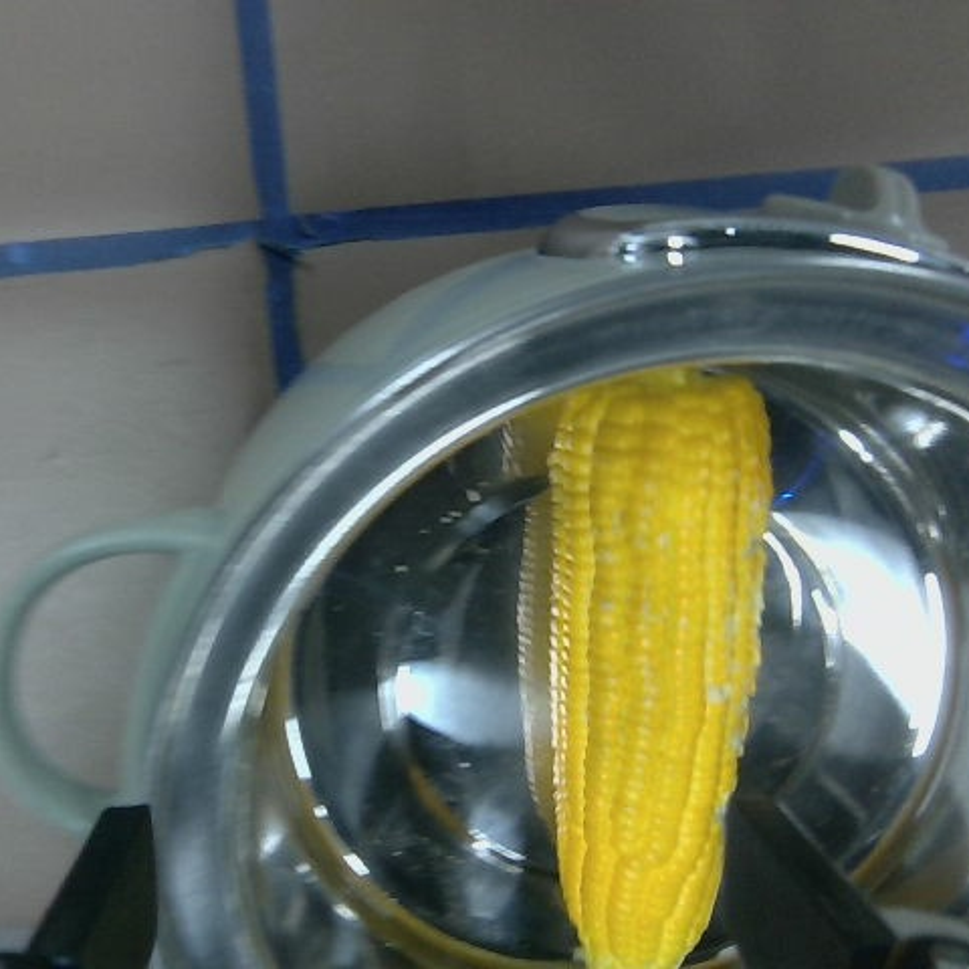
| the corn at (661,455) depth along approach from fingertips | 4.8 cm |
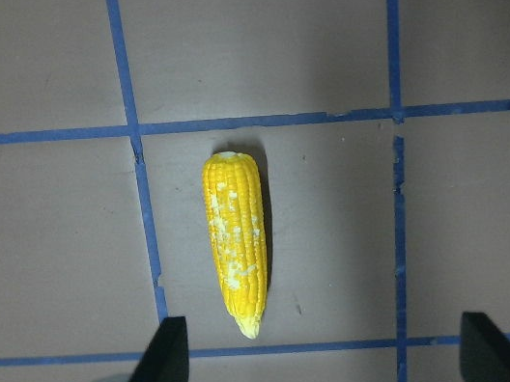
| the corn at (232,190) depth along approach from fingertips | 21.0 cm |
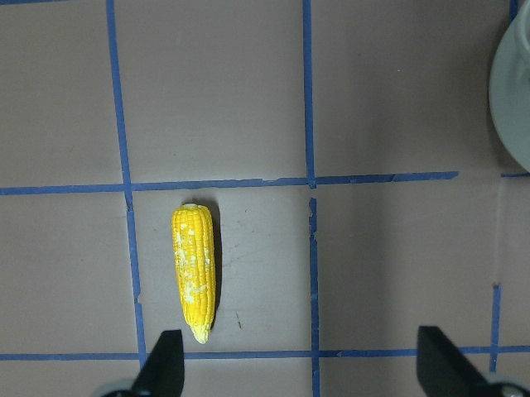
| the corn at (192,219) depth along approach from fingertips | 29.4 cm |
